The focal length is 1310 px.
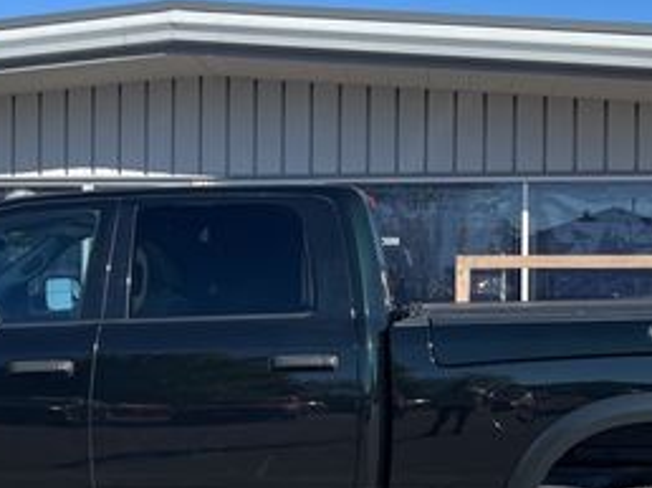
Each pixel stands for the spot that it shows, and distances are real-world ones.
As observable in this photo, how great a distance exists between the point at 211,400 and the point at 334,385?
18.6 inches

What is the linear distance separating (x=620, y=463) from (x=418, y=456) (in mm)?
868

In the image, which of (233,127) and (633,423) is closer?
(633,423)

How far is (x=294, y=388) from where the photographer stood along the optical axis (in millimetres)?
4886

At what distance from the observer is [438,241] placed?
1037 centimetres

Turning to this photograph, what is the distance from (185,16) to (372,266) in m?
4.61

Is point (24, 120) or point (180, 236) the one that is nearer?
point (180, 236)

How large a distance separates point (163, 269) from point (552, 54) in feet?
15.2

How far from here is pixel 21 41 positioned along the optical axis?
9.31 meters

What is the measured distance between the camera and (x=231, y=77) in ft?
33.9

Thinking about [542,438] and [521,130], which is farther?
[521,130]

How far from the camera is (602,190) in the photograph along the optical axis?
10273 millimetres

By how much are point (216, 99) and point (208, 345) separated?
5.64 meters

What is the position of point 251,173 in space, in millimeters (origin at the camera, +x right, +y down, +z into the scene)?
(-593, -558, 10383)

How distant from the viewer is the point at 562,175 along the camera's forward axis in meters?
10.2

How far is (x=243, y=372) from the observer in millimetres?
4916

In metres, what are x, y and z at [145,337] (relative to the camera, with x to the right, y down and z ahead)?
(-0.70, 0.36, 5.00)

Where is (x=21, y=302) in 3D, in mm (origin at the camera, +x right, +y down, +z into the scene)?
(-1217, 232, 5166)

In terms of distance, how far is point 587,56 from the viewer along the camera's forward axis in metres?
9.03

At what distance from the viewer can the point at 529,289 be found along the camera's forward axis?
1030cm

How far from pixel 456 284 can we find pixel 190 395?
541cm
